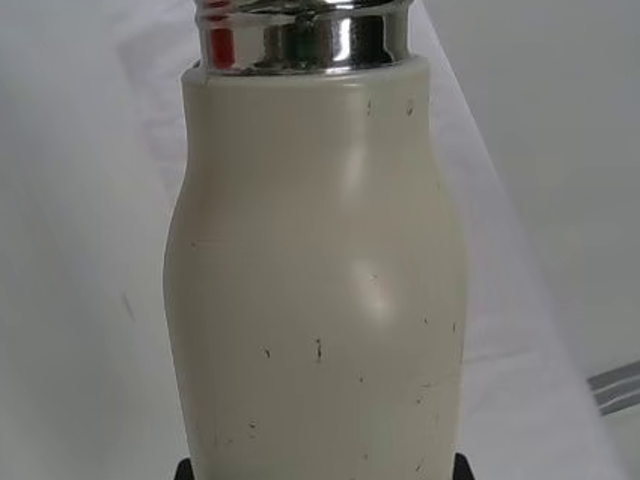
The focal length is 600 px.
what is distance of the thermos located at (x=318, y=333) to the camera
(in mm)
114 millimetres.
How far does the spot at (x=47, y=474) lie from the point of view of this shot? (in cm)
25 centimetres.
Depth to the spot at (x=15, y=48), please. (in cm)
39 centimetres.
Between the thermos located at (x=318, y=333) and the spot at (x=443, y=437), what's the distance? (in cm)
5 centimetres.
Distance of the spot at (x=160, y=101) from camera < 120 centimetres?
Yes.
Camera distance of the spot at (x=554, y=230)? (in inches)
30 inches.
